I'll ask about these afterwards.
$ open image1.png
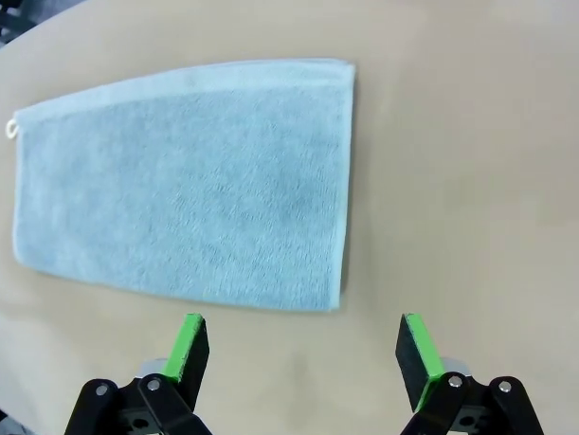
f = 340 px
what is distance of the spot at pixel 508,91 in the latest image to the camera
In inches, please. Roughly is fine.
8 in
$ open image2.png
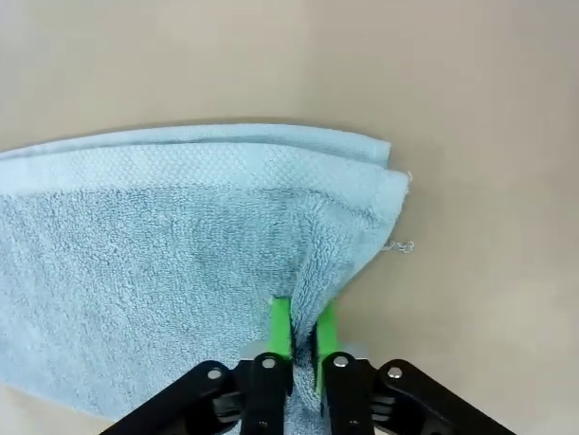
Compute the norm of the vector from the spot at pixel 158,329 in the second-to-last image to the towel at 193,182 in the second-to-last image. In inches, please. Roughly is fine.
5 in
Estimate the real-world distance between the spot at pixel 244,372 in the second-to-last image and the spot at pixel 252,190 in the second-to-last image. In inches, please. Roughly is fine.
6 in
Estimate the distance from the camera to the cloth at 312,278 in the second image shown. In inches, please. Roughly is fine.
5 in
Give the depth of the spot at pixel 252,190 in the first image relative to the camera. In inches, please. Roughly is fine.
9 in
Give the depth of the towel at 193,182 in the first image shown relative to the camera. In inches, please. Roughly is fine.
10 in
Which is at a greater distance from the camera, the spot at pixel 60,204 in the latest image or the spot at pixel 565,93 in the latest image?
the spot at pixel 60,204 in the latest image
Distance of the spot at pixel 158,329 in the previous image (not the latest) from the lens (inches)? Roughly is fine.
11 in
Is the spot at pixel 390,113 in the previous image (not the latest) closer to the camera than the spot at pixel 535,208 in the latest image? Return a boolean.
false
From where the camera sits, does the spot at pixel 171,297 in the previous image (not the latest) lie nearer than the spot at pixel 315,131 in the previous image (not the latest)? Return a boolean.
false
